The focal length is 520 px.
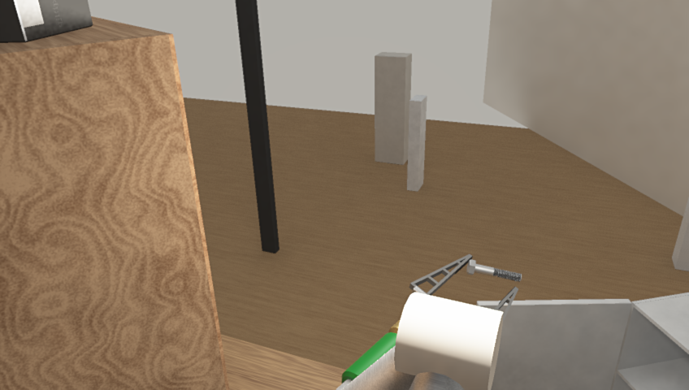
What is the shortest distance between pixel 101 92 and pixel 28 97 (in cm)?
2.9

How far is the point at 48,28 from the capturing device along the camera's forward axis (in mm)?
247

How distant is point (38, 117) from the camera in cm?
21.8

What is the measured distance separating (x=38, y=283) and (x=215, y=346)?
11.3 centimetres

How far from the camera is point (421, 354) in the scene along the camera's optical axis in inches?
13.55

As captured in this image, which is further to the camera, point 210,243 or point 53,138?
point 210,243

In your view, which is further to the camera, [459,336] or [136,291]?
[459,336]

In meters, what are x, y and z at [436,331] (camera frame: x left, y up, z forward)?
(-0.061, -0.090, 0.343)

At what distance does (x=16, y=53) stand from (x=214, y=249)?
2.689m

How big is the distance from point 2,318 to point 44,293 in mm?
19

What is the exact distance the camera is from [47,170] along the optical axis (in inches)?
8.91

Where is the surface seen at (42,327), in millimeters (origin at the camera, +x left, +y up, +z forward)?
(143, -63, 246)

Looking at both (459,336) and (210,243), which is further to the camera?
(210,243)

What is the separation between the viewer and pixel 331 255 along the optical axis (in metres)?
2.725

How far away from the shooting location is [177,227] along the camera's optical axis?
10.86 inches

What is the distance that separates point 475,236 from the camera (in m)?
2.871

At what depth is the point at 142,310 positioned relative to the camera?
0.278 m

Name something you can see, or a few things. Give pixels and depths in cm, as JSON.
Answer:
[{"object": "bolt", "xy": [491, 271], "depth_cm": 58.5}]
